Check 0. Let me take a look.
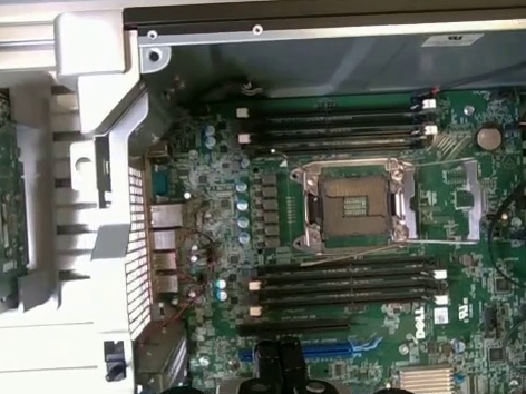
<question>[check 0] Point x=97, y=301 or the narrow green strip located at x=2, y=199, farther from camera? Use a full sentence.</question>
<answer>Comparing the narrow green strip located at x=2, y=199 and point x=97, y=301, the more distant object is the narrow green strip located at x=2, y=199.</answer>
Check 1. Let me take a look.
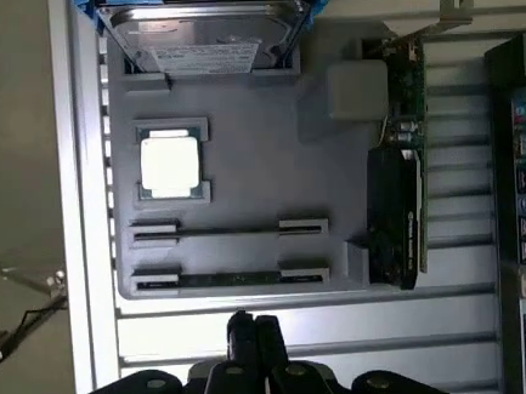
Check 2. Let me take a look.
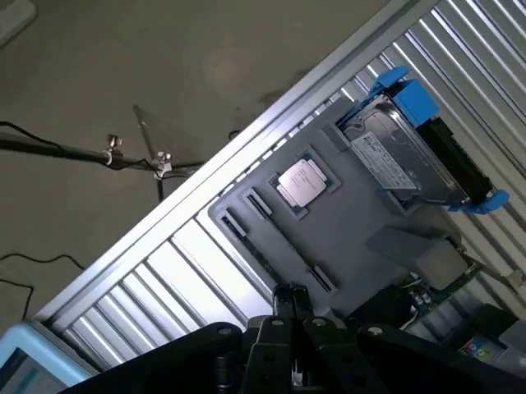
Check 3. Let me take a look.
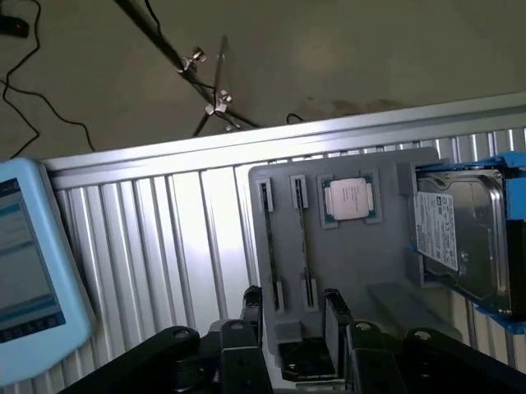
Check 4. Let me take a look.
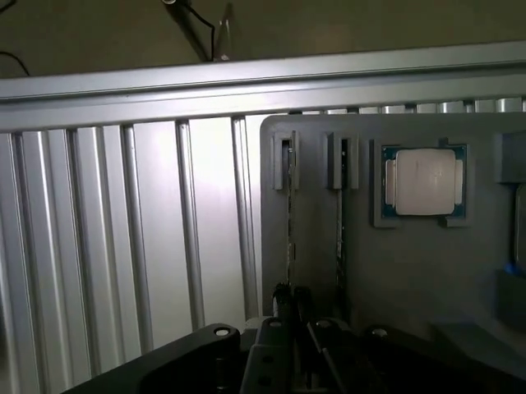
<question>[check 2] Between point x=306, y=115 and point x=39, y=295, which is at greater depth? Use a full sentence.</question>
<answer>Measured from the camera, the farther of point x=306, y=115 and point x=39, y=295 is point x=39, y=295.</answer>
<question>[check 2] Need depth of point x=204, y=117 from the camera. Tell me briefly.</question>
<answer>The range from the camera to point x=204, y=117 is 1263 mm.</answer>
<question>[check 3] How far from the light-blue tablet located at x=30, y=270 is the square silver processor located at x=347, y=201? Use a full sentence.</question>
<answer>The light-blue tablet located at x=30, y=270 lies at a distance from the square silver processor located at x=347, y=201 of about 342 mm.</answer>
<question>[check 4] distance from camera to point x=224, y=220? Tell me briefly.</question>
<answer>The camera is separated from point x=224, y=220 by 227 mm.</answer>
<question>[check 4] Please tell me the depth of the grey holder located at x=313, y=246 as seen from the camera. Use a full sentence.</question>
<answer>Looking through the camera, the grey holder located at x=313, y=246 is about 214 mm away.</answer>
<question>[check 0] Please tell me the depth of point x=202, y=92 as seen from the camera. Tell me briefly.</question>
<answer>Point x=202, y=92 appears at a camera distance of 323 mm.</answer>
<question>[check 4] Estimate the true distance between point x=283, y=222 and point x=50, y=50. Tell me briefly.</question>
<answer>The distance separating point x=283, y=222 and point x=50, y=50 is roughly 1322 mm.</answer>
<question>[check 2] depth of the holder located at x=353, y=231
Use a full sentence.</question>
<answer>Seen from the camera, the holder located at x=353, y=231 lies at a depth of 363 mm.</answer>
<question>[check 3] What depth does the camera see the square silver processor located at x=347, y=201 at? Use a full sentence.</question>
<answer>The z-distance from the camera to the square silver processor located at x=347, y=201 is 336 mm.</answer>
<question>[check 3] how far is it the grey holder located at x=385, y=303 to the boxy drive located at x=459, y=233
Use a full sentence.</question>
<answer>The Euclidean distance from the grey holder located at x=385, y=303 to the boxy drive located at x=459, y=233 measures 93 mm.</answer>
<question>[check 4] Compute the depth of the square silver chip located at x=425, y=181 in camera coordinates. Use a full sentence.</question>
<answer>The camera is separated from the square silver chip located at x=425, y=181 by 199 mm.</answer>
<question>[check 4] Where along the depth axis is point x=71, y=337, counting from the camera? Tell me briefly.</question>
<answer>Point x=71, y=337 appears at a camera distance of 232 mm.</answer>
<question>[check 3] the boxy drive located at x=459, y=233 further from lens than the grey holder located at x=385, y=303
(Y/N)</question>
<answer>N.</answer>
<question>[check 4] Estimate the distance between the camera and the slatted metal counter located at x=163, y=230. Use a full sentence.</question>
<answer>In camera coordinates, the slatted metal counter located at x=163, y=230 has a depth of 228 mm.</answer>
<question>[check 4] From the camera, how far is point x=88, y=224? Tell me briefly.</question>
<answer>Looking through the camera, point x=88, y=224 is about 228 mm away.</answer>
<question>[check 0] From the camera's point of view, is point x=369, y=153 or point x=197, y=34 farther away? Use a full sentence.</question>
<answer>Between point x=197, y=34 and point x=369, y=153, the one lying at greater depth is point x=369, y=153.</answer>
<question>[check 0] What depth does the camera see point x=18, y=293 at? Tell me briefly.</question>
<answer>From the lens, point x=18, y=293 is about 324 mm away.</answer>
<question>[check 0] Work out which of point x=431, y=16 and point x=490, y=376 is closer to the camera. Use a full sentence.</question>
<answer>Out of point x=431, y=16 and point x=490, y=376, closest to the camera is point x=431, y=16.</answer>
